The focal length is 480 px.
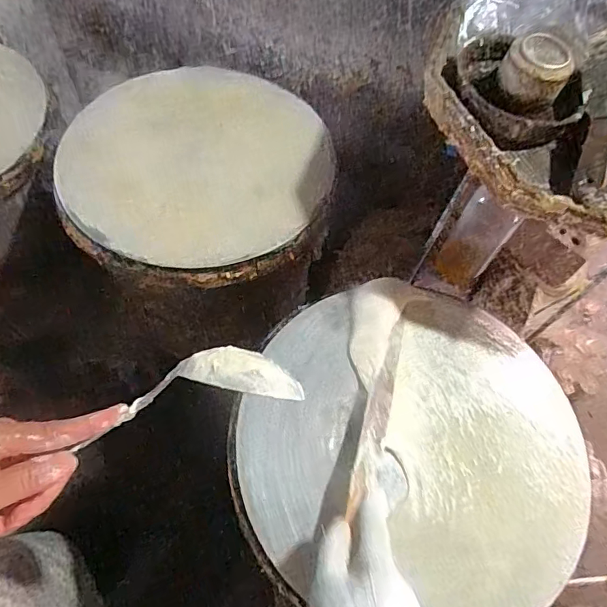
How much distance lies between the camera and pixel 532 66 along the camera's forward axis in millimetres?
473

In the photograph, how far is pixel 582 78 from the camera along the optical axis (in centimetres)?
51.5

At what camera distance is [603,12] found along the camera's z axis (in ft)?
1.882

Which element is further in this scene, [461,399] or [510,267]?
[510,267]

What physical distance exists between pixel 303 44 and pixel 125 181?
412 millimetres

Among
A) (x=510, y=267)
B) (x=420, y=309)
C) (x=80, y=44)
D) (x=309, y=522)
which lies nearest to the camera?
(x=309, y=522)

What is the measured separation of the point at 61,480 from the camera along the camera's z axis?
1.153ft

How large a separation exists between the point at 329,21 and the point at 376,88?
0.446ft

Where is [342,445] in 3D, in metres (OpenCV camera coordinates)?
(0.041, 0.152, 0.513)

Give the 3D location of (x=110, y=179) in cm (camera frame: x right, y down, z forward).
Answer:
(-27.0, -17.3, 67.2)

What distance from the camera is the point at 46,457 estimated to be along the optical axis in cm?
33.7

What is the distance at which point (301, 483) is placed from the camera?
0.495 m

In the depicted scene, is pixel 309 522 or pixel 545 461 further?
pixel 545 461

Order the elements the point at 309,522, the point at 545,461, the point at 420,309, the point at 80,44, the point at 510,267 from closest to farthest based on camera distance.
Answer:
the point at 309,522, the point at 545,461, the point at 420,309, the point at 510,267, the point at 80,44

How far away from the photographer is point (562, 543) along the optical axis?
1.589 feet

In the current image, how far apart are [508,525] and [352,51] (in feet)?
2.441

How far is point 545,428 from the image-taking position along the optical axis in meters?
0.545

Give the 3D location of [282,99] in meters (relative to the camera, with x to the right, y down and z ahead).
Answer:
(-0.034, -0.329, 0.773)

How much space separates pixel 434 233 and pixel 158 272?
388mm

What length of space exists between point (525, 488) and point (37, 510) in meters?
0.459

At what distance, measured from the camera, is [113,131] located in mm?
716

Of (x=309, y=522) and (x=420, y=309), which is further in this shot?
(x=420, y=309)

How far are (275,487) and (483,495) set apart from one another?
216mm
